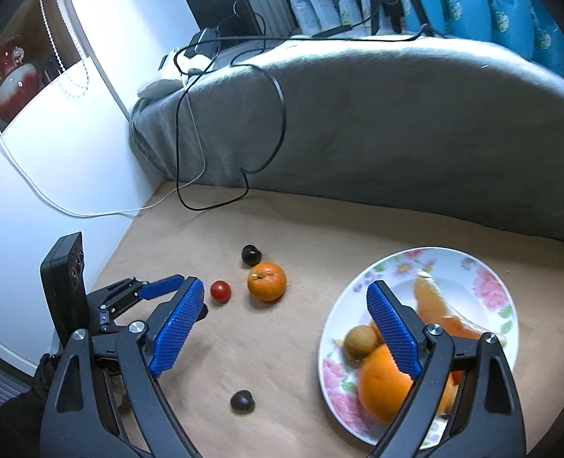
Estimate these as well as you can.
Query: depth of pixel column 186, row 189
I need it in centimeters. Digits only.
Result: 44.6
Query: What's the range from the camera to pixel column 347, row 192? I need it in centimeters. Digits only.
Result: 27.5
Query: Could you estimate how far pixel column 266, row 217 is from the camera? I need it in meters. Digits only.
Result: 0.315
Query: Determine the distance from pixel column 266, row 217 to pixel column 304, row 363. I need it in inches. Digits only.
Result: 7.7
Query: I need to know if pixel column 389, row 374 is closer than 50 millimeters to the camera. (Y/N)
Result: N
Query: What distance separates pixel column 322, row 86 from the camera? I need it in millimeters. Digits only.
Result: 174
